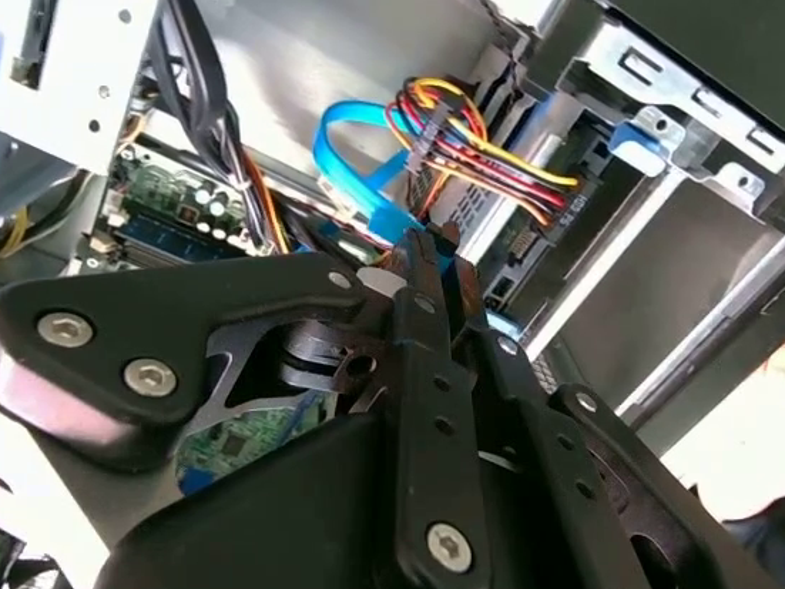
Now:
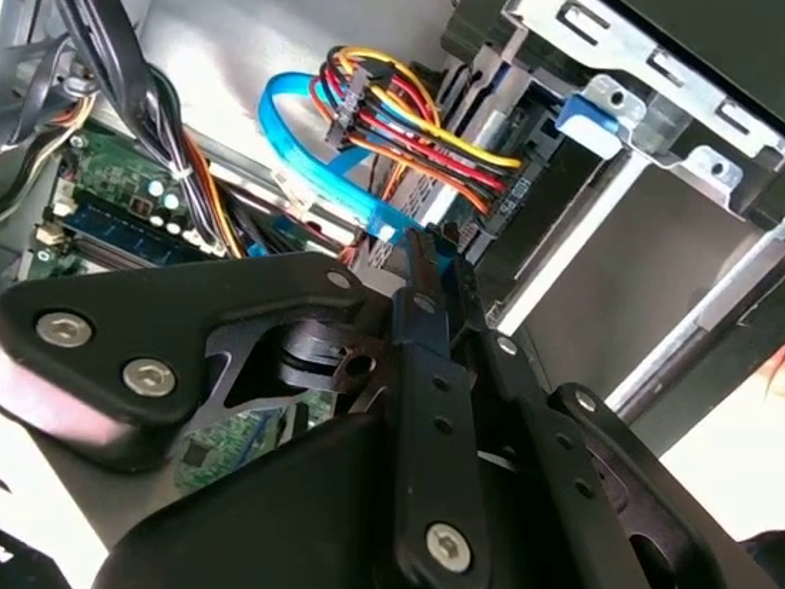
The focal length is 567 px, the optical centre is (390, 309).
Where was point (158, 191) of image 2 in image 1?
[205, 200]
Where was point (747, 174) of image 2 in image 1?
[768, 185]
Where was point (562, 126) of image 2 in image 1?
[614, 149]
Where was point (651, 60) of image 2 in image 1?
[695, 96]
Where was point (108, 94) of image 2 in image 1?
[181, 117]
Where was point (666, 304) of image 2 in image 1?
[689, 295]
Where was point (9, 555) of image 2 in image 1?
hidden
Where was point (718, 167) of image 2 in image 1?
[744, 180]
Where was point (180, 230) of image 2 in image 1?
[225, 235]
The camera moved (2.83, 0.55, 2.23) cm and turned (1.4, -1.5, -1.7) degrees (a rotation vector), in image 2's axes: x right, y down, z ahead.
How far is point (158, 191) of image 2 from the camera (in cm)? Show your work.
Match in image 1: (205, 200)
Lens distortion: small
With the camera's turn undone = (205, 200) rotated by (-1.4, 1.5, 1.7) degrees = (225, 210)
Parallax in x = 225 - 158 = 67 px
Pixels from centre = 225 - 390 = -165 px
Depth = (focal length · move right - pixels from centre · move ahead) / parallax = (567 · 2.83 - (-165) · 2.23) / 67 = (1604.61 - (-367.95)) / 67 = 1972.56 / 67 = 29.4 cm
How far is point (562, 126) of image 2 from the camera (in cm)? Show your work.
Match in image 1: (614, 149)
Lens distortion: small
With the camera's turn undone = (614, 149) rotated by (-1.4, 1.5, 1.7) degrees = (634, 169)
Parallax in x = 634 - 562 = 72 px
Pixels from centre = 634 - 390 = 244 px
Depth = (focal length · move right - pixels from centre · move ahead) / parallax = (567 · 2.83 - 244 · 2.23) / 72 = (1604.61 - 544.12) / 72 = 1060.49 / 72 = 14.7 cm
